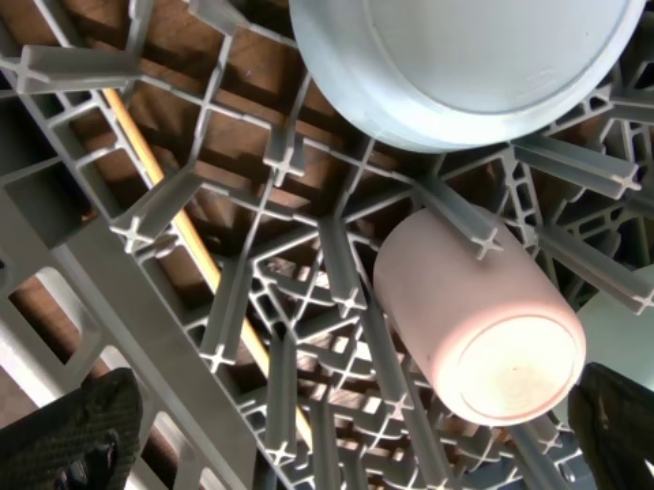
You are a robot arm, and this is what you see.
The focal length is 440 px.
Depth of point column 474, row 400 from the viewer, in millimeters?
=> About 157 mm.
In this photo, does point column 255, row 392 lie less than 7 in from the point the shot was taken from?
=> No.
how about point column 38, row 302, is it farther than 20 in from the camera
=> No.
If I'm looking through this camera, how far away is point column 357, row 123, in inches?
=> About 7 in.
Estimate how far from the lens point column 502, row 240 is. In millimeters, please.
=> About 177 mm.
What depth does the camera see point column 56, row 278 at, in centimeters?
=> About 18 cm.
